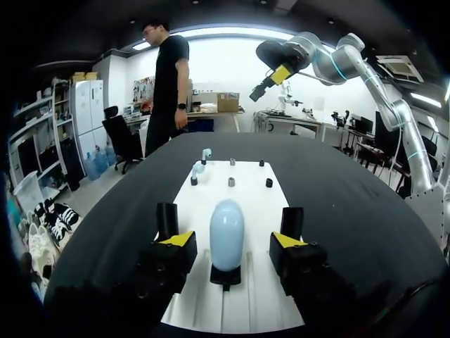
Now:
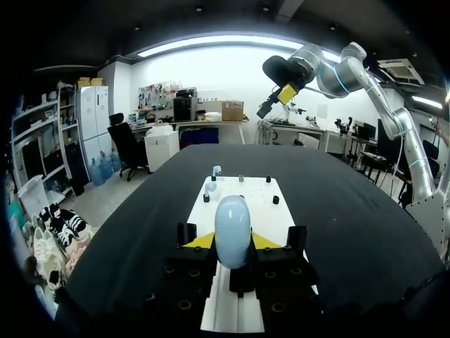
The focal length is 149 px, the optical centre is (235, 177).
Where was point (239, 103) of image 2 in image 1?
[234, 94]
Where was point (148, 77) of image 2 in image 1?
[143, 69]
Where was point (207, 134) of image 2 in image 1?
[202, 125]
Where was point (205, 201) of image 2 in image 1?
[193, 184]
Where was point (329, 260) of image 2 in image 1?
[329, 249]
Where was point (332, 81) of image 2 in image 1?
[328, 67]
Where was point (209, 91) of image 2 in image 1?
[205, 82]
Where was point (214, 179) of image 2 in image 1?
[203, 163]
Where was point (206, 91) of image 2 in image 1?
[201, 82]
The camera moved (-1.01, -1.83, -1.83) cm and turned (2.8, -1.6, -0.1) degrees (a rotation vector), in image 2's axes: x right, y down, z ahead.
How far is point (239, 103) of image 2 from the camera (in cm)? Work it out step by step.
In image 1: (234, 94)
Lens distortion: too large to triangulate
Depth by eye ≈ 227.0 cm
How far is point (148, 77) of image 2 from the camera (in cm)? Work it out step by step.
In image 1: (143, 69)
Lens distortion: too large to triangulate
Depth by eye ≈ 245.2 cm
